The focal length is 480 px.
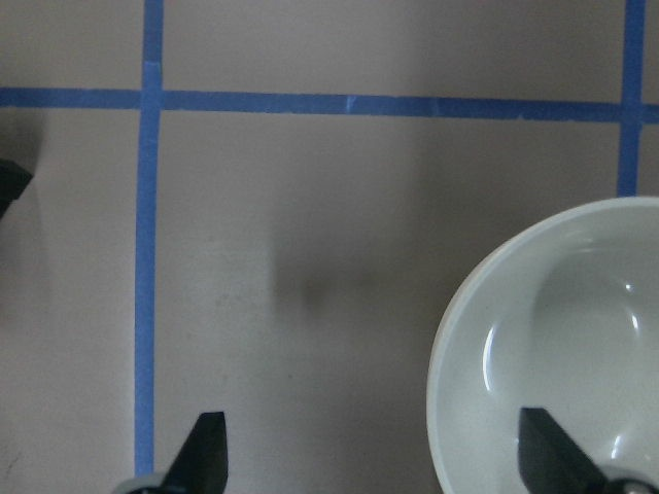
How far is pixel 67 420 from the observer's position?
25.3 cm

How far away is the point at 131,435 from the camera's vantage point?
0.25 meters

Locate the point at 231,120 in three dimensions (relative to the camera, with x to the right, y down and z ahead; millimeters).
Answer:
(-53, -62, 239)

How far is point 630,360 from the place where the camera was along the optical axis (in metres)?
0.24

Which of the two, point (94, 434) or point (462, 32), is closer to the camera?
point (462, 32)

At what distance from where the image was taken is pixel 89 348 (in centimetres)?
25.0

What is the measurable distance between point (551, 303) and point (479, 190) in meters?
0.07

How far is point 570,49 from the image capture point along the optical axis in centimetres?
23.3

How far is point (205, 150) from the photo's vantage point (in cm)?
24.0

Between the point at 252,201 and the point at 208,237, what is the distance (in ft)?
0.10

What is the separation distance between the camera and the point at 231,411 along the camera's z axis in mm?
252

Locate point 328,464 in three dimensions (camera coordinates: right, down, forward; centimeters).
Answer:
(-0.5, 11.6, 25.4)

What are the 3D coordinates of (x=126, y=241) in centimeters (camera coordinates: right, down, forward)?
(-10.8, -0.2, 24.5)

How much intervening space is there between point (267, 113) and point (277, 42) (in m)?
0.03

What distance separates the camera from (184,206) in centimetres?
24.3

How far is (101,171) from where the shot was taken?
241mm

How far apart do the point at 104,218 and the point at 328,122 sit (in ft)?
0.41

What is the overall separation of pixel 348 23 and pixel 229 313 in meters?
0.16

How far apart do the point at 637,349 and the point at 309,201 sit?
0.18 m
